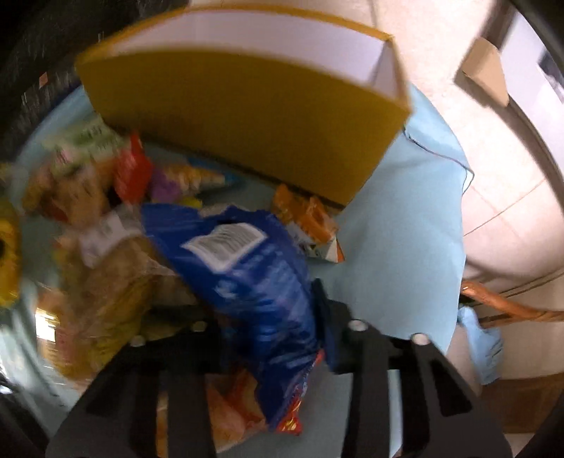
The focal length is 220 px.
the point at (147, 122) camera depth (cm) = 16
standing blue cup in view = No.
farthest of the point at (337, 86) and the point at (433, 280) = point at (433, 280)
